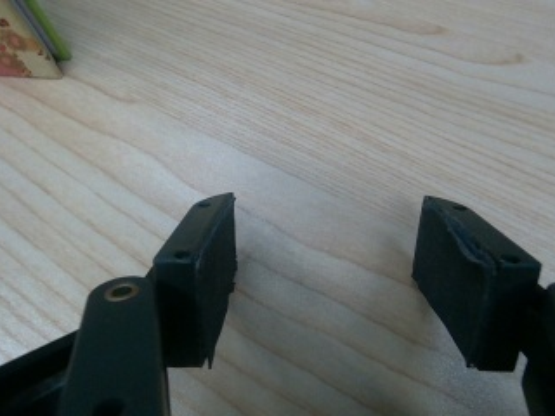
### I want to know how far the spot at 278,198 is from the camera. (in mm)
Approx. 120 mm

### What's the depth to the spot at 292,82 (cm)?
Approx. 14.4 cm

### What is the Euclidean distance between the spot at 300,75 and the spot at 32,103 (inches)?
Approx. 4.0 in

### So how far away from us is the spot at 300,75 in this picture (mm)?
Approx. 145 mm

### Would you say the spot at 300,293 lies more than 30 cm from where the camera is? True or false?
False

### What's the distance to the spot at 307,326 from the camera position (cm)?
Approx. 10.2 cm

